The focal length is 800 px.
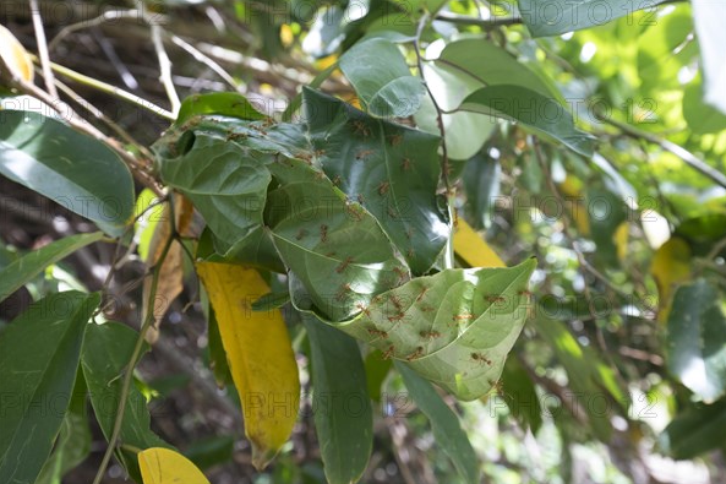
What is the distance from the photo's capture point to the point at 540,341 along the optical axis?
1.41m

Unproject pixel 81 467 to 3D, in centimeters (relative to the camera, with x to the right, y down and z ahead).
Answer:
(-46, 37, 130)

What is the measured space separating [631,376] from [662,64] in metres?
0.54

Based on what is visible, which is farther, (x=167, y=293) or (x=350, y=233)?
(x=167, y=293)

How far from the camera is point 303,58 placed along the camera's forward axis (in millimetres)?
1333

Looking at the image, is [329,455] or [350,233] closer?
[350,233]

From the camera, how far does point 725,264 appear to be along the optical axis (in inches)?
37.0

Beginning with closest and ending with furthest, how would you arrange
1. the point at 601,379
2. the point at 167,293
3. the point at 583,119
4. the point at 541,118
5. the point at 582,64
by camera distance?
1. the point at 541,118
2. the point at 167,293
3. the point at 601,379
4. the point at 583,119
5. the point at 582,64

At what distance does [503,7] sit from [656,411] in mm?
976

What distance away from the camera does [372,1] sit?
0.82 m

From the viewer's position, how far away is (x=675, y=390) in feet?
3.25

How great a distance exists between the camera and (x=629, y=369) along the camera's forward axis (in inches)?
50.8

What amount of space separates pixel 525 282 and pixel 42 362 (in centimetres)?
34

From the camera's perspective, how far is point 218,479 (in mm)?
1432

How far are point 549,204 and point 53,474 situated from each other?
0.71 m

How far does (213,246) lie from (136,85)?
85cm

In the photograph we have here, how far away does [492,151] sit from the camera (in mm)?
965

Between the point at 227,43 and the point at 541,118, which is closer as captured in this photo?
the point at 541,118

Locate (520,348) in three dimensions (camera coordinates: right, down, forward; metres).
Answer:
(0.24, 0.16, 1.22)

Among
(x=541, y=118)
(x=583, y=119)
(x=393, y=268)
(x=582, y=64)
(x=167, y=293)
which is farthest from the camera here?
(x=582, y=64)

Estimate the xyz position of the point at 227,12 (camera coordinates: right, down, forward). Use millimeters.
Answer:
(-239, -402, 1405)

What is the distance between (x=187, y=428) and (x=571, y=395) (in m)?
0.73

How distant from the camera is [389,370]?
2.82 ft
